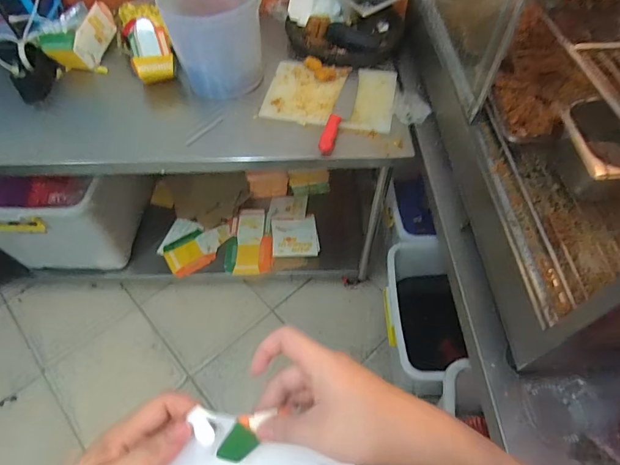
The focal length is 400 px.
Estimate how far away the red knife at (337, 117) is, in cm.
104.7
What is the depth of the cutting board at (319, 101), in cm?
109.2
